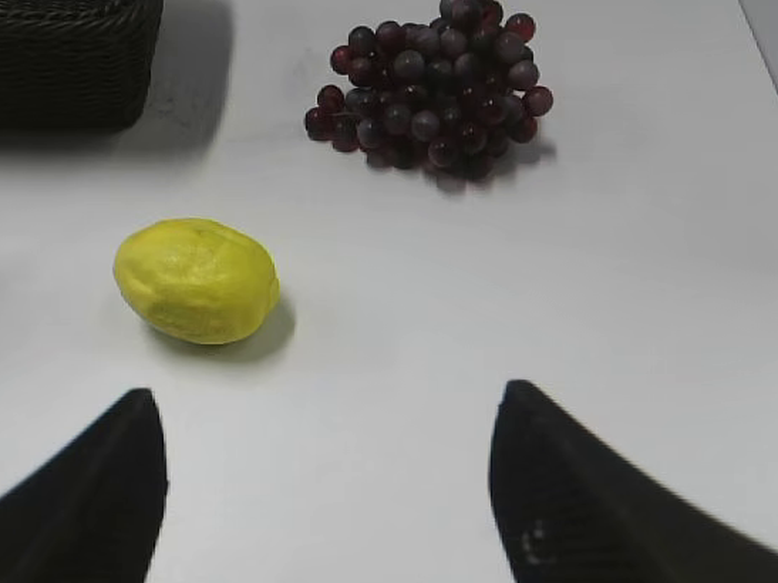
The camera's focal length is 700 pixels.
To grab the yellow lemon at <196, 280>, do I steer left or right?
Left
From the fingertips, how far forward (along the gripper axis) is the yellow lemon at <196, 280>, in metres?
0.237 meters
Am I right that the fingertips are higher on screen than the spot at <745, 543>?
Yes
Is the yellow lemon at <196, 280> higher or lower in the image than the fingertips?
Higher
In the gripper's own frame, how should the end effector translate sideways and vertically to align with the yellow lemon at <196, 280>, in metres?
Left by 0.067 meters, then down by 0.069 meters
